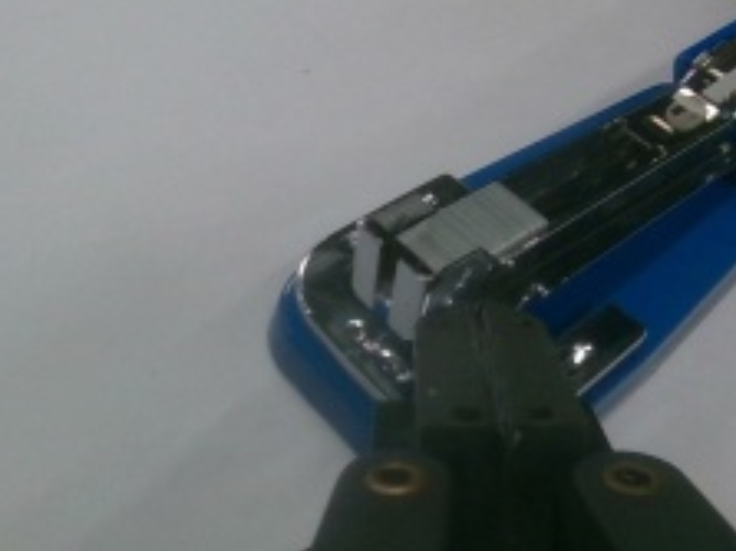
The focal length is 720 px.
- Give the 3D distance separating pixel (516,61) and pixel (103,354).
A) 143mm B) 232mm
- A)
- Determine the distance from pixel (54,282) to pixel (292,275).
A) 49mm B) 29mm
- A)
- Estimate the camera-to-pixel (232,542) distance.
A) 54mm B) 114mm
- B)
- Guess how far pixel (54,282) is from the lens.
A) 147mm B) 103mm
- A)
